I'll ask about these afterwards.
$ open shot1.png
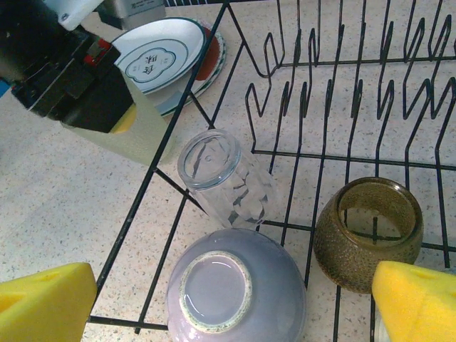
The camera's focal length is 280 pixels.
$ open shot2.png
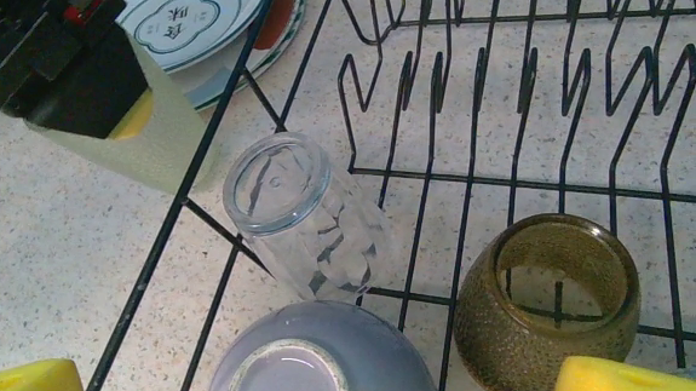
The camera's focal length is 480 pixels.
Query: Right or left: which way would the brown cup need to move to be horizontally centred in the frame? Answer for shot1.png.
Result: left
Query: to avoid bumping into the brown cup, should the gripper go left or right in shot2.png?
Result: left
